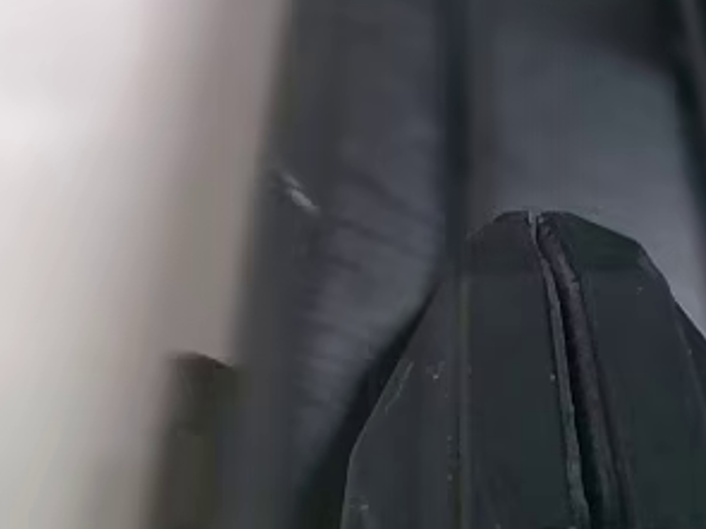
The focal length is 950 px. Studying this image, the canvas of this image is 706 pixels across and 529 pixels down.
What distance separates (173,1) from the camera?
14.1 cm

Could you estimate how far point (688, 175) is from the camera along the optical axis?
0.113 m

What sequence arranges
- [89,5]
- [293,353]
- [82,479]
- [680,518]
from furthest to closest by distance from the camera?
[89,5] > [82,479] > [293,353] > [680,518]

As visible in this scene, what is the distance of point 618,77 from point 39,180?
0.247 ft

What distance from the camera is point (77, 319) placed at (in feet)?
0.388

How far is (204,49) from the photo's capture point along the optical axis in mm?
140

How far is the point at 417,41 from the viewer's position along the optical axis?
0.113 metres

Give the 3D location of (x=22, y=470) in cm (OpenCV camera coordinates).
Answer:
(-3.6, 2.2, 11.0)

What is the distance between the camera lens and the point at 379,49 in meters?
0.111

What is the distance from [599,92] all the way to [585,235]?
0.038m

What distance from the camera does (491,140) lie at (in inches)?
4.26

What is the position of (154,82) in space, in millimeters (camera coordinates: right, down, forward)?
(-28, -26, 135)

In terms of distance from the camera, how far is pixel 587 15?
0.122 meters

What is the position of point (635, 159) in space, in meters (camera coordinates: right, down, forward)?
(0.035, -0.013, 0.112)

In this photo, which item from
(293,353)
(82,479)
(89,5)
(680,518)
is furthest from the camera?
(89,5)

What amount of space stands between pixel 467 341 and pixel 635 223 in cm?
4.6

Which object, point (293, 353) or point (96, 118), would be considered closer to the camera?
point (293, 353)

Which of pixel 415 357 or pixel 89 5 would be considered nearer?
pixel 415 357

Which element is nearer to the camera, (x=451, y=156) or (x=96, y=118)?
(x=451, y=156)

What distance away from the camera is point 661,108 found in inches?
4.60

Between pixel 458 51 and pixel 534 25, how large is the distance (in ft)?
0.042
